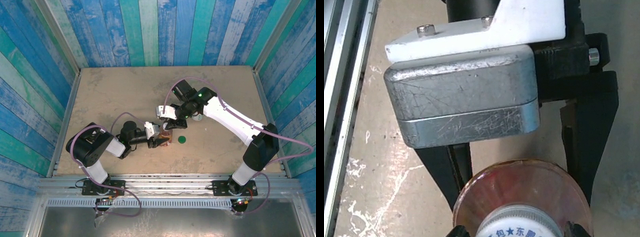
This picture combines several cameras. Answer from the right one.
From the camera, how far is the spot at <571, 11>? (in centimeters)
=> approx. 9 cm
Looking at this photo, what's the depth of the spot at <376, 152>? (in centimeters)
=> approx. 29 cm
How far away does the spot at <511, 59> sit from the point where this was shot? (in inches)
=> approx. 3 in
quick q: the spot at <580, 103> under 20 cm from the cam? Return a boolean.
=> true
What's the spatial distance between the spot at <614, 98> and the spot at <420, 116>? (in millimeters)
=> approx. 94 mm
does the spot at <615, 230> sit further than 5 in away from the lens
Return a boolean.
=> true
